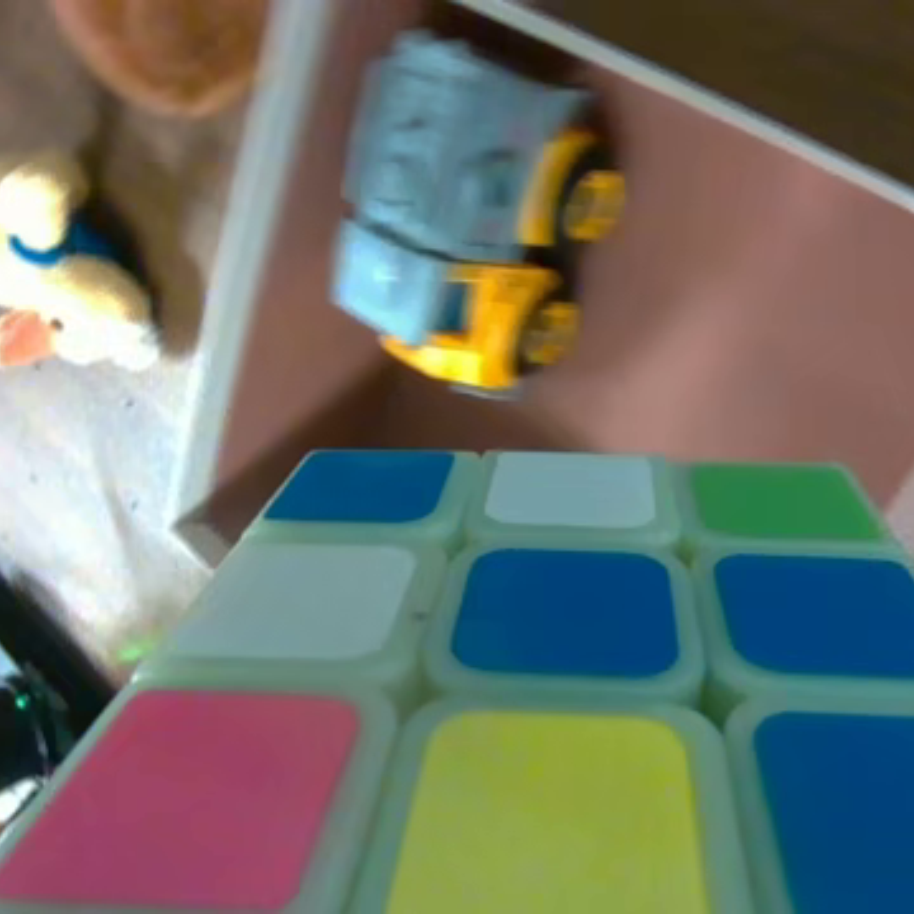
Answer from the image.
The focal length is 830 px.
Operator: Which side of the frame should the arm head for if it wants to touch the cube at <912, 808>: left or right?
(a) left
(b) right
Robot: b
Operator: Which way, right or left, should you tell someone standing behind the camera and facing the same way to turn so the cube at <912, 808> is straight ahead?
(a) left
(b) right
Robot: b
